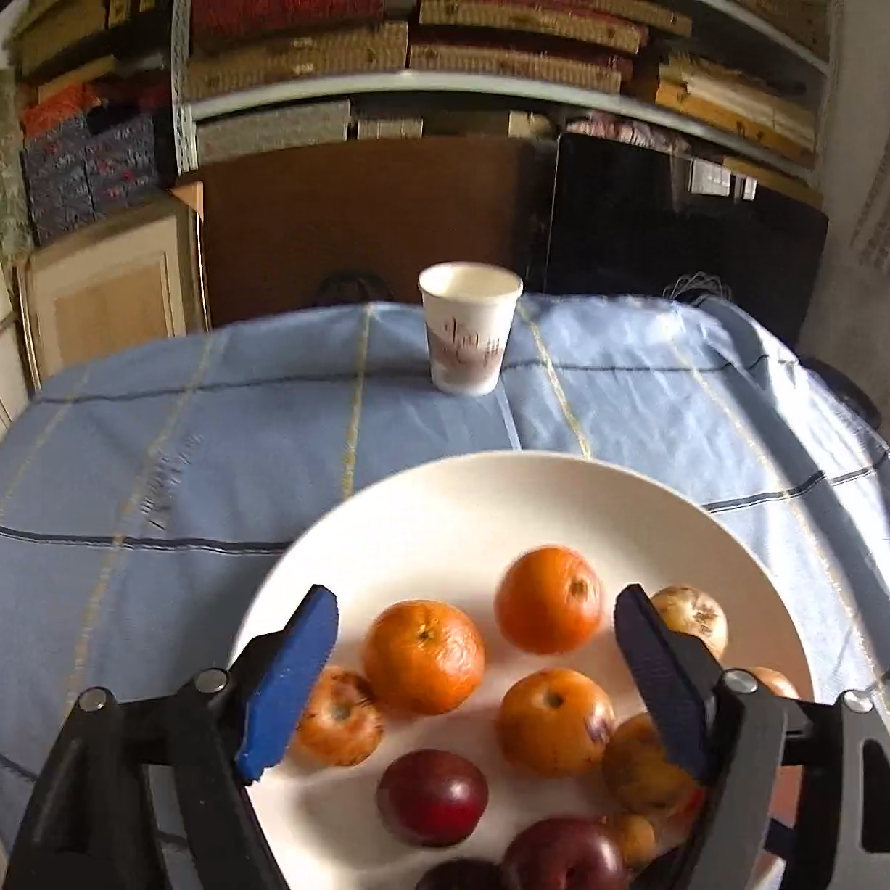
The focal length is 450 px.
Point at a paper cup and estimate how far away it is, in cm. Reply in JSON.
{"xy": [467, 299], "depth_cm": 27.6}
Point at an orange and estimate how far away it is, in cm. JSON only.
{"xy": [423, 653], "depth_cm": 15.0}
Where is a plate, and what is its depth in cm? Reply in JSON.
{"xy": [443, 528], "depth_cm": 22.7}
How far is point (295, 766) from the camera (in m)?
0.140
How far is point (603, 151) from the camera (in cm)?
81.5
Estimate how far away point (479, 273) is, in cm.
31.6
